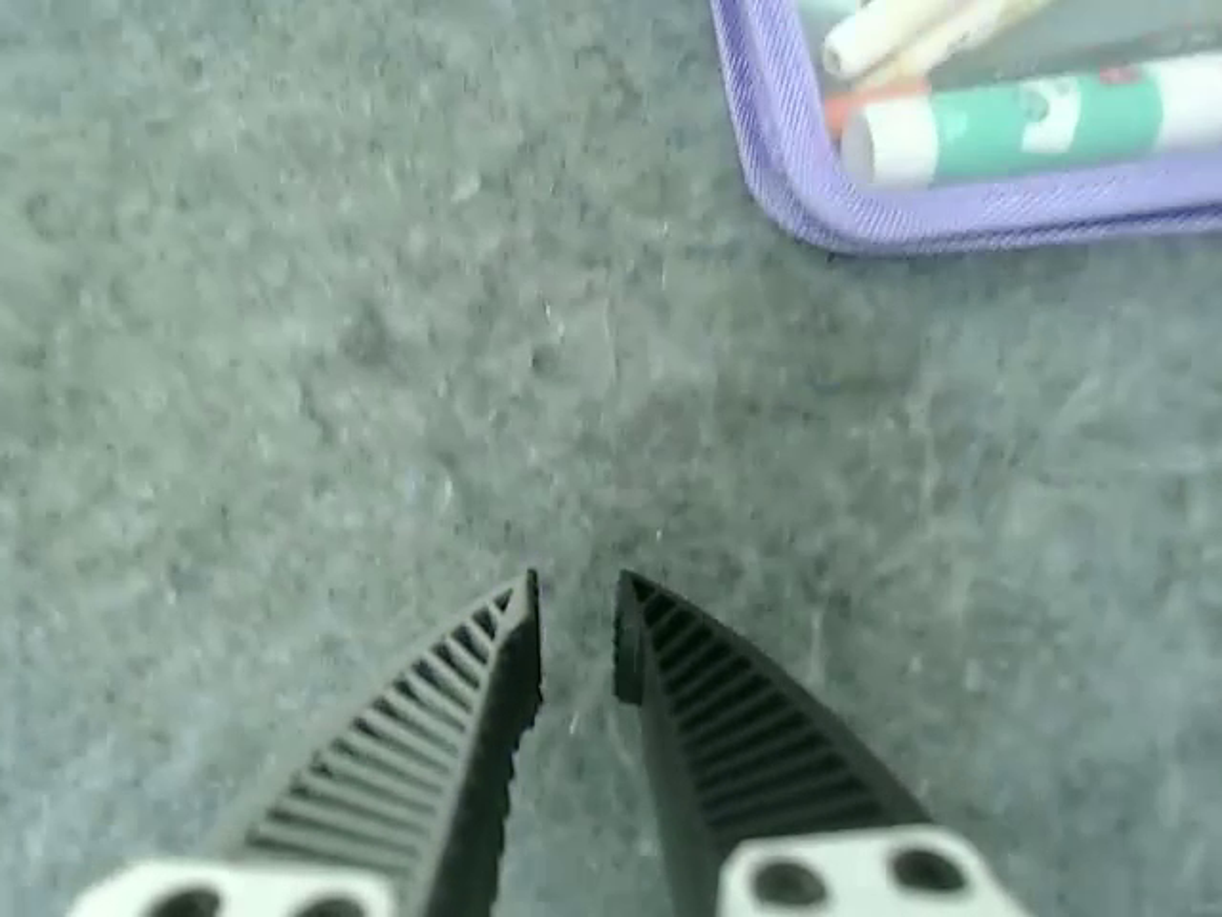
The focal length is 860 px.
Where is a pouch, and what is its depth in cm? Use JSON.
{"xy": [1131, 176], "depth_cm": 17.7}
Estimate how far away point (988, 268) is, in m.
0.187
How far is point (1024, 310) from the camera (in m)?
0.183
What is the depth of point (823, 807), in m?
0.081
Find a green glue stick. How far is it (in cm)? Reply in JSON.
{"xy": [1142, 109], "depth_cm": 17.4}
